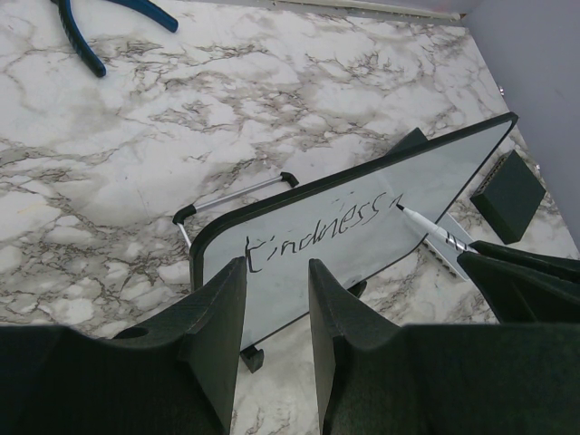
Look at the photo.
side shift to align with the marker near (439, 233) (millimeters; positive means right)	+119
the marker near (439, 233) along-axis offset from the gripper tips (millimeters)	86
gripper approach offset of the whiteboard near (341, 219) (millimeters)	71
